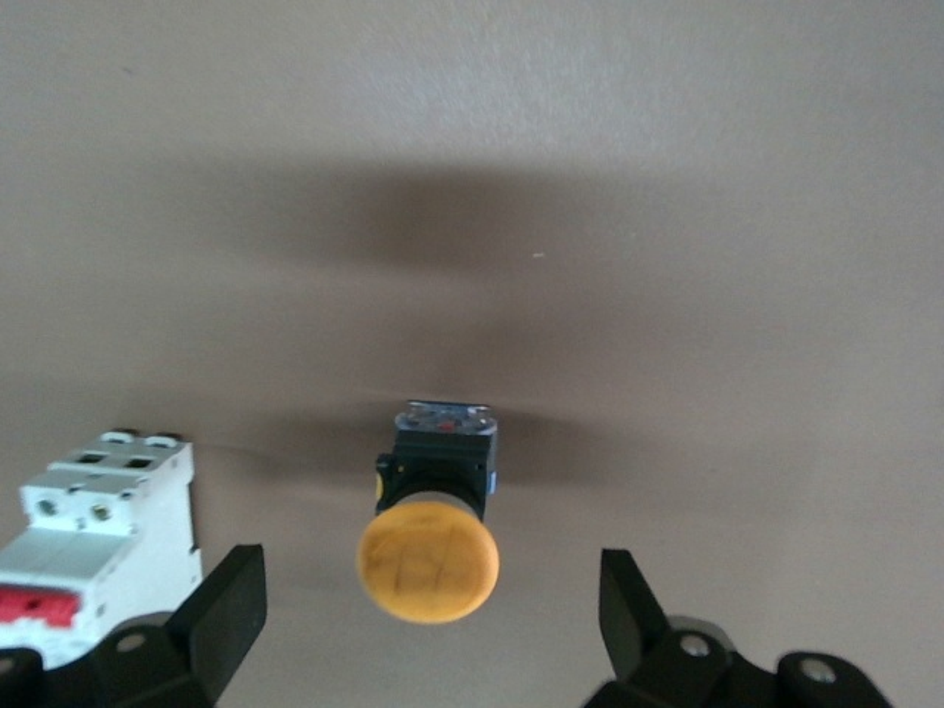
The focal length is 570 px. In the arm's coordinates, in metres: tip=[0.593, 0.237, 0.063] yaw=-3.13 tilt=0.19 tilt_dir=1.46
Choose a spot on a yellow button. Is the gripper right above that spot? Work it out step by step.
Yellow button: pixel (428, 558)
Going straight down, the gripper lands at: (438, 564)
Error right in the picture ≈ -0.002 m
Error up in the picture ≈ 0.009 m
Picture right, in the arm's axes = (cos(yaw), sin(yaw)) = (cos(-3.13), sin(-3.13)) = (-1.000, -0.012)
Picture up, in the arm's axes = (-sin(yaw), cos(yaw)) = (0.012, -1.000)
Move = error right × picture right + error up × picture up = -0.002 × (-1.000, -0.012) + 0.009 × (0.012, -1.000) = (0.002, -0.009) m
New position = tip + move = (0.593, 0.237) + (0.002, -0.009) = (0.595, 0.228) m
Length of the move = √(0.002² + (-0.009)²) = 0.009 m
Lined up (within 0.02 m)? 0.009 < 0.02, so yes
